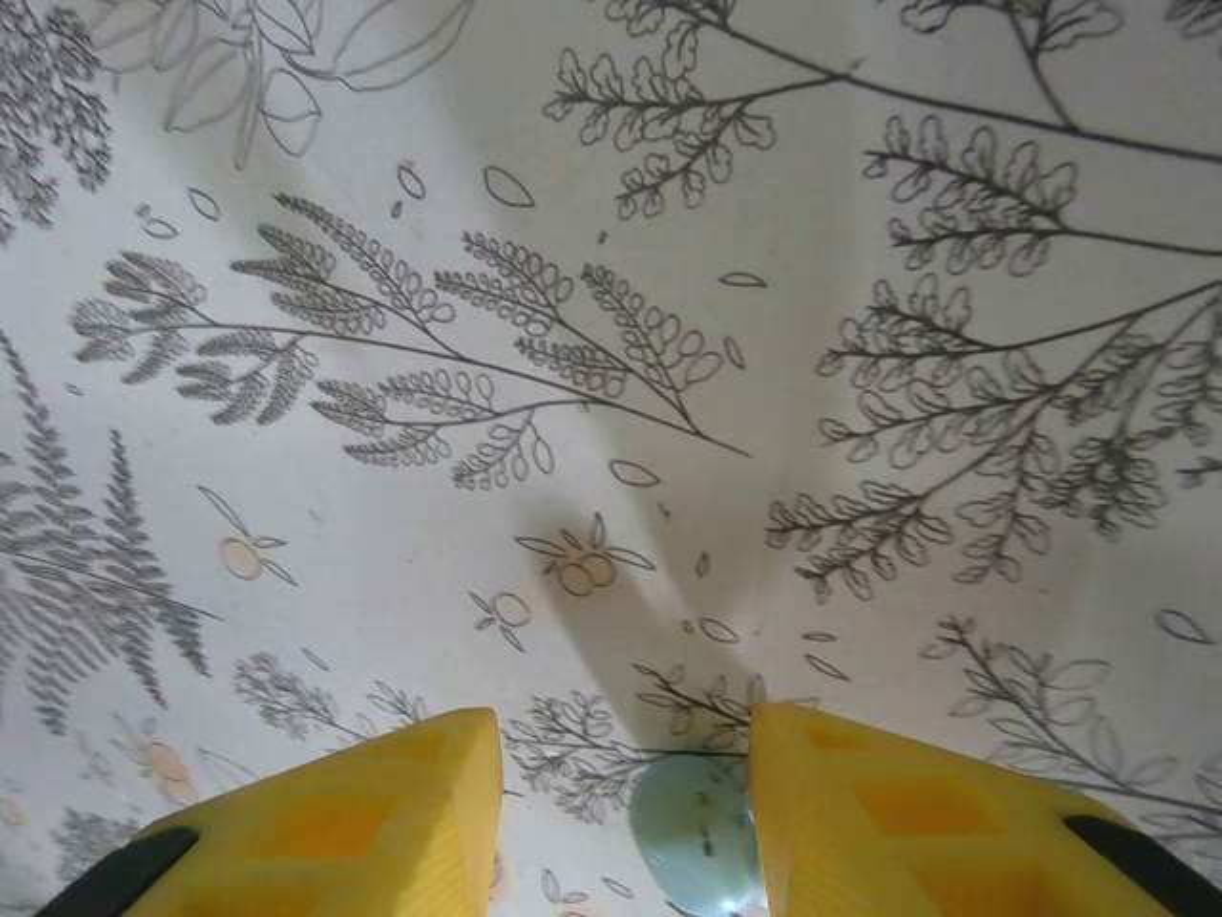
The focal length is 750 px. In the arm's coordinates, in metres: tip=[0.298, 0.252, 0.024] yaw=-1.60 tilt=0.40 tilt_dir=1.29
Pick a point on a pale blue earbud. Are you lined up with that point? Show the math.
Pale blue earbud: pixel (688, 841)
Where the gripper would land: (657, 685)
Gap right in the picture ≈ 0.008 m
Gap up in the picture ≈ -0.018 m
Picture right, in the arm's axes = (cos(yaw), sin(yaw)) = (cos(-1.60), sin(-1.60)) = (-0.029, -1.000)
Picture up, in the arm's axes = (-sin(yaw), cos(yaw)) = (1.000, -0.029)
Move = gap right × picture right + gap up × picture up = 0.008 × (-0.029, -1.000) + (-0.018) × (1.000, -0.029) = (-0.018, -0.007) m
Target = tip + move = (0.298, 0.252) + (-0.018, -0.007) = (0.280, 0.245) m
Distance to move = √((-0.018)² + (-0.007)²) = 0.019 m
Lined up (within 0.02 m)? 0.019 < 0.02, so yes
